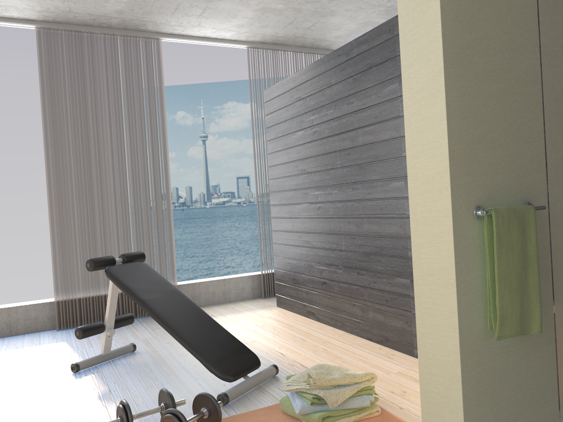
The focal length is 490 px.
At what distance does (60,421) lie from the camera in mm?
2449

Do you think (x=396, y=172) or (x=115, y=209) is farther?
(x=115, y=209)

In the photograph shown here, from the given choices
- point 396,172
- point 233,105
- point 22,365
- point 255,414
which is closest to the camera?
point 255,414

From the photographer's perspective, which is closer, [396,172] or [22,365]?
[396,172]

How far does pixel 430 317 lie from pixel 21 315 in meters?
3.91

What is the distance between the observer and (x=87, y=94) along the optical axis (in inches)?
178

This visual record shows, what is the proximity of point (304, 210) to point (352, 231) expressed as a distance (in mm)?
719

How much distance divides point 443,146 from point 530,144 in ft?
1.30

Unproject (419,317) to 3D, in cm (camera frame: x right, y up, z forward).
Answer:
(49, -38, 172)

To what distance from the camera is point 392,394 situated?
8.28 feet

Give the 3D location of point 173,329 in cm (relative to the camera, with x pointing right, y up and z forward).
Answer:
(-62, -68, 278)

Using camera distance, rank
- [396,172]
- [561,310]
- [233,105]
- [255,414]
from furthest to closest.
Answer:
[233,105]
[396,172]
[255,414]
[561,310]

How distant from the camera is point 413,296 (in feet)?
9.98

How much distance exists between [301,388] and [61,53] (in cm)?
376

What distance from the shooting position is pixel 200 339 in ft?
9.18

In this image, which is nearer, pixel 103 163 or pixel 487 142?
pixel 487 142

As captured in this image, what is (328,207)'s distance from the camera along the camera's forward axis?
3869 mm

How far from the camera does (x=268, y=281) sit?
209 inches

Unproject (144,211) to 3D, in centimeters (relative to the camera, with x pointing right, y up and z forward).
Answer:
(-134, 0, 475)

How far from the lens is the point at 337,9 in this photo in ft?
14.7

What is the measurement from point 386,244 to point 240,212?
1229 inches

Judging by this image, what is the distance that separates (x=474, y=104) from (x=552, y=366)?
99cm

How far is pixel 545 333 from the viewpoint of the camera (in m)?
1.75
